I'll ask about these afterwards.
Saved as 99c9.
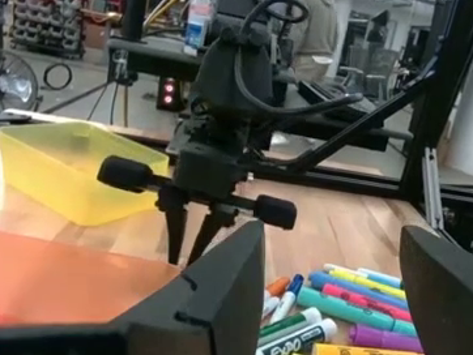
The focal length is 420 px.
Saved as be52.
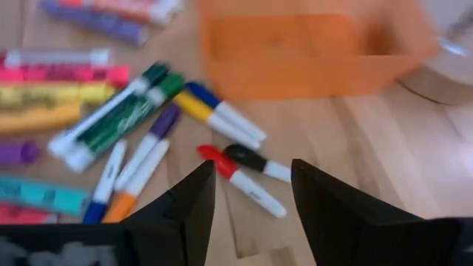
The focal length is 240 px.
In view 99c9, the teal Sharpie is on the right.
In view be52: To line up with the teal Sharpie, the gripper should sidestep left.
